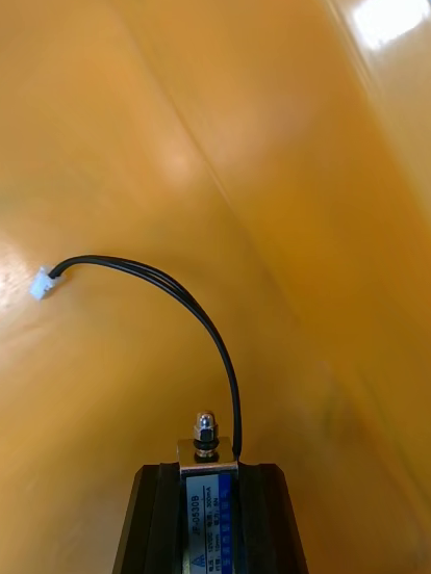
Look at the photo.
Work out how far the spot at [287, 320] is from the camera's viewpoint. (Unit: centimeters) 12.5 cm
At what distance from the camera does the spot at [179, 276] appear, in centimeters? 11.7 cm
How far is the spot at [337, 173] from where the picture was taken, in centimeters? 7.2 cm
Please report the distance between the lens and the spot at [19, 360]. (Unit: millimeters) 108 mm
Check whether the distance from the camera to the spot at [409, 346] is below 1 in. nope
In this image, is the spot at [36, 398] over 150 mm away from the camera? nope
